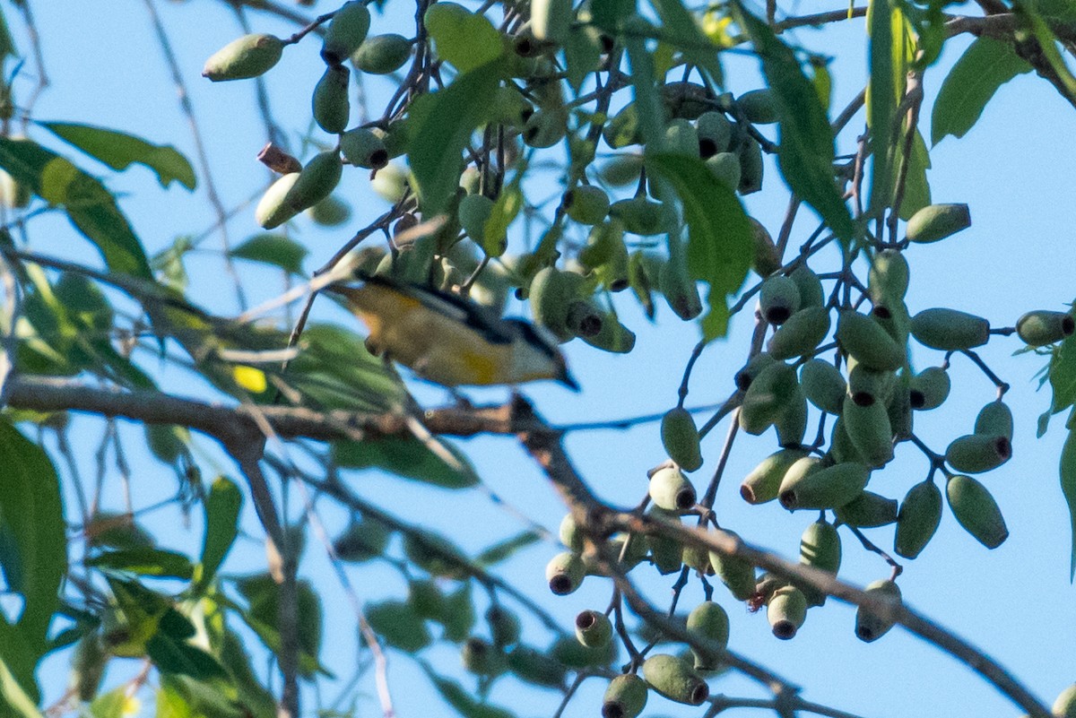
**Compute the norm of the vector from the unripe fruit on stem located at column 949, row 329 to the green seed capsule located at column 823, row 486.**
0.08 metres

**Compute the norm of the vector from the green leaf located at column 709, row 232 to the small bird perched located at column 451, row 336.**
0.09 metres

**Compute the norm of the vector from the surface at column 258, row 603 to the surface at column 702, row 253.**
0.21 metres

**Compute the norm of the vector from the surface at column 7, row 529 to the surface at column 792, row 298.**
0.27 metres

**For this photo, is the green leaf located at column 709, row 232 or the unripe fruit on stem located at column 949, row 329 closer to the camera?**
the green leaf

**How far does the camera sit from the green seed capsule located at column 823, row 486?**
0.72 metres

